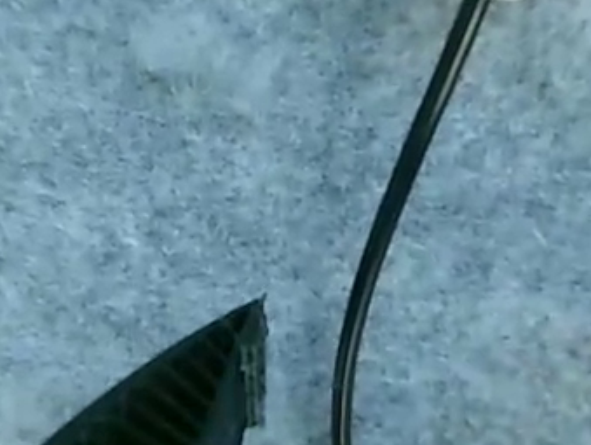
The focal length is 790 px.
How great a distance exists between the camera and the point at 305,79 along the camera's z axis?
0.118 meters

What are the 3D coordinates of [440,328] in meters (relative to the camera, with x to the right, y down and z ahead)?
(0.024, 0.018, 0.131)

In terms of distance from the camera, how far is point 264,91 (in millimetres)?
119

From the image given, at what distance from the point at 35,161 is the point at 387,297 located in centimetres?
6.1

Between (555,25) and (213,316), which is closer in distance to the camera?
(555,25)

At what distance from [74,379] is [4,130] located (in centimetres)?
4.6

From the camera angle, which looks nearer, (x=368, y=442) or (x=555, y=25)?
(x=555, y=25)

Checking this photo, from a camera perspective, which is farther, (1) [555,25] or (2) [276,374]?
(2) [276,374]

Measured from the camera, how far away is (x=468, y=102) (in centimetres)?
11.7

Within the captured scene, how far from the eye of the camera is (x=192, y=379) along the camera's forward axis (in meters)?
0.112

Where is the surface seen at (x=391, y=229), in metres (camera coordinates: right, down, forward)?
(0.015, 0.001, 0.123)

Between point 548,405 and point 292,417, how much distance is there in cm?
4.4

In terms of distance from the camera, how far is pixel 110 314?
0.136 metres

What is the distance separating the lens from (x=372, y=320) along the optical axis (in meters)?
0.132

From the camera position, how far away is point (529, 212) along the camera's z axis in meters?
0.122

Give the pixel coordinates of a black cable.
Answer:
(387, 236)

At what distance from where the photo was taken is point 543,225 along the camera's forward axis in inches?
4.84

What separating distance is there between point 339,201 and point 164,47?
1.40 inches
